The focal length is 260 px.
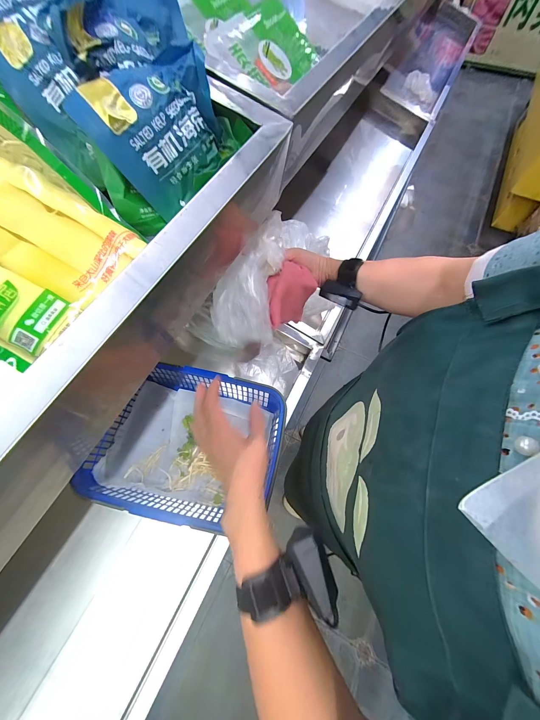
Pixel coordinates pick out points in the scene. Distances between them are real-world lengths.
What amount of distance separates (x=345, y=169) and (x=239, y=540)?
149.0 cm

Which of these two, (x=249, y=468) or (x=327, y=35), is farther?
(x=327, y=35)

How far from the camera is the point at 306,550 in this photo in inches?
9.85

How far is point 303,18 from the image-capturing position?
578 mm

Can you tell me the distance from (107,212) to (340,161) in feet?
4.304

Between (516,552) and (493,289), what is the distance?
5.92 inches

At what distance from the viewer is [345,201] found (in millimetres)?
1389

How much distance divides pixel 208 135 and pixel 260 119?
0.229ft

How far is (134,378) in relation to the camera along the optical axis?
532 mm

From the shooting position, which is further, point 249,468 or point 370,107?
point 370,107

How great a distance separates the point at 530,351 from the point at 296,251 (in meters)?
0.407

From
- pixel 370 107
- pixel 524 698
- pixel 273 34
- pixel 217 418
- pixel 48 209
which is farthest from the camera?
pixel 370 107

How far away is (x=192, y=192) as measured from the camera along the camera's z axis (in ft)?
0.891

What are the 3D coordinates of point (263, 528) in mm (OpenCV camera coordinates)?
(-7, 176, 267)

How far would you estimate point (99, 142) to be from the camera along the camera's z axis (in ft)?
0.703

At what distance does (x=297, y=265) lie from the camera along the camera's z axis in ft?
1.560

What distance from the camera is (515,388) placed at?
15.1 centimetres

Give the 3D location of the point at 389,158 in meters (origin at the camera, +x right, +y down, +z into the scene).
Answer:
(0.553, -0.933, 1.188)

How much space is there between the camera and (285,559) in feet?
0.857

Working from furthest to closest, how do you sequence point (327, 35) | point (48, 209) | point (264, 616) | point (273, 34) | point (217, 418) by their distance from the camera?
point (327, 35)
point (273, 34)
point (217, 418)
point (264, 616)
point (48, 209)

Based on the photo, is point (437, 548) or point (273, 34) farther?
point (273, 34)

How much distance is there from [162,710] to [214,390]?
1550 mm

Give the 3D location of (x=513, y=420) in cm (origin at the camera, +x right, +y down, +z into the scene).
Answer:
(13.9, 3.4, 14.5)
